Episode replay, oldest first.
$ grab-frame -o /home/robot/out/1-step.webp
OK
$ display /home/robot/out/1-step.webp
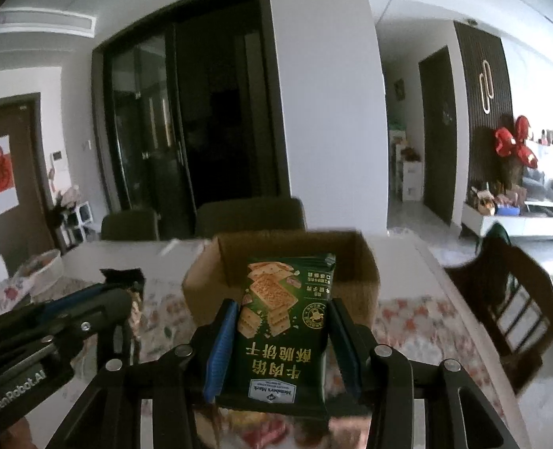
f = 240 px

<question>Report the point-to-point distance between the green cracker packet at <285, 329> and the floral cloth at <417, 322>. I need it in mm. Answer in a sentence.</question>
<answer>The estimated distance from the floral cloth at <417, 322> to the green cracker packet at <285, 329> is 355mm.</answer>
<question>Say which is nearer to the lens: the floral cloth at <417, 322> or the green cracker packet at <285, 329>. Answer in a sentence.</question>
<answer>Comparing the floral cloth at <417, 322> with the green cracker packet at <285, 329>, the nearer to the camera is the green cracker packet.</answer>
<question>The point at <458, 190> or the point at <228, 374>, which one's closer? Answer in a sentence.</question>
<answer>Of the point at <228, 374> and the point at <458, 190>, nearest the camera position is the point at <228, 374>.</answer>
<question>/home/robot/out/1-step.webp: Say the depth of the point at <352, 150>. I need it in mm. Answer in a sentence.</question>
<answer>The point at <352, 150> lies at roughly 1305mm from the camera.</answer>
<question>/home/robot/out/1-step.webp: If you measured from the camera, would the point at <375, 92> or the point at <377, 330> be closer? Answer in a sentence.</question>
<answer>Looking at the point at <375, 92> and the point at <377, 330>, the camera sits closer to the point at <377, 330>.</answer>
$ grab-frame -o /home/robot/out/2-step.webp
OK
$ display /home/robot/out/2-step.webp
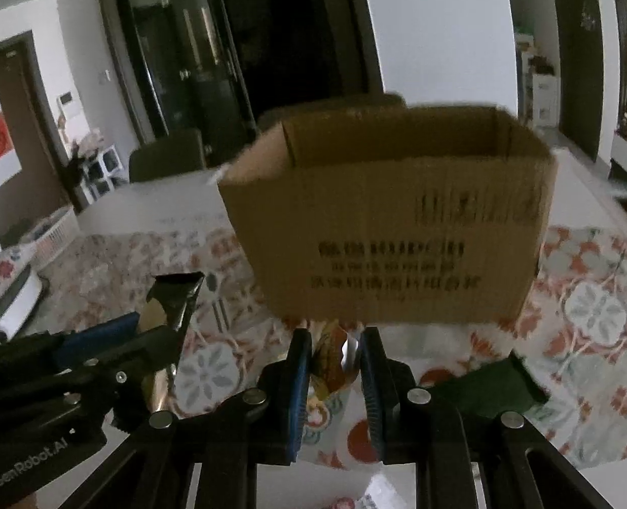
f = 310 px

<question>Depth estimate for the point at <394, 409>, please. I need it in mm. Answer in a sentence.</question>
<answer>The camera depth at the point at <394, 409> is 70mm.</answer>
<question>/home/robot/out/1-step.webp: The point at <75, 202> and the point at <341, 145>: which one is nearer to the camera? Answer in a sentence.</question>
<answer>Of the point at <75, 202> and the point at <341, 145>, the lower depth value goes to the point at <341, 145>.</answer>
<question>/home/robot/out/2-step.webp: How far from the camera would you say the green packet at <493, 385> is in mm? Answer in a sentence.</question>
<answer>Relative to the camera, the green packet at <493, 385> sits at a depth of 181mm.</answer>
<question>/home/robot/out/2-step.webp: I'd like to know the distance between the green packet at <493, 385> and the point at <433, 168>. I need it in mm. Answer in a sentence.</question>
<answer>From the green packet at <493, 385> to the point at <433, 168> it is 154mm.</answer>
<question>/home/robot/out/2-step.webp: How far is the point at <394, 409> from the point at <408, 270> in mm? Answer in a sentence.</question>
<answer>From the point at <394, 409> to the point at <408, 270> it is 155mm.</answer>
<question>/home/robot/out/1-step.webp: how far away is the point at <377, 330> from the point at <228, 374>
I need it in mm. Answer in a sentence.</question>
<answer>The point at <377, 330> lies at a distance from the point at <228, 374> of about 333mm.</answer>
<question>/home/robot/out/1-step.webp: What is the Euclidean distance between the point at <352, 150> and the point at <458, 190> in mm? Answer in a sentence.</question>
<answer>The real-world distance between the point at <352, 150> and the point at <458, 190> is approximately 1669mm.</answer>
